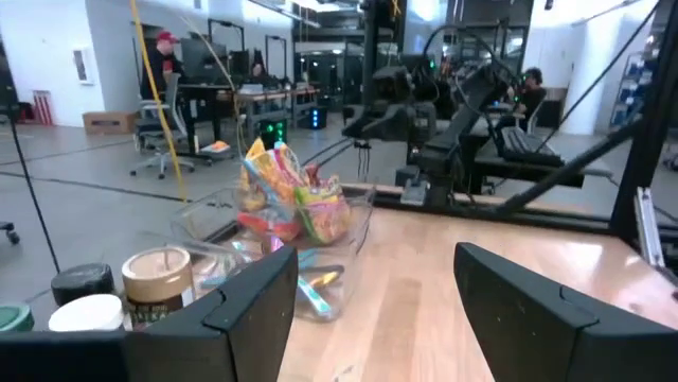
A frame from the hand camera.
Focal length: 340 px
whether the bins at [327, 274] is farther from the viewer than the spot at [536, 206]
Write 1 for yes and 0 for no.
0
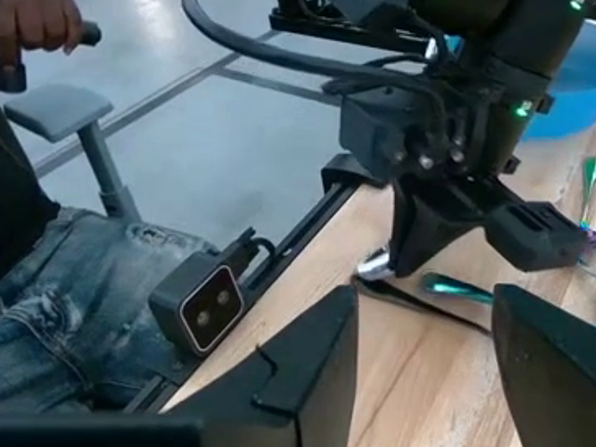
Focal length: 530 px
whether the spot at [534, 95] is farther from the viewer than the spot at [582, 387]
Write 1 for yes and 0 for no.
1
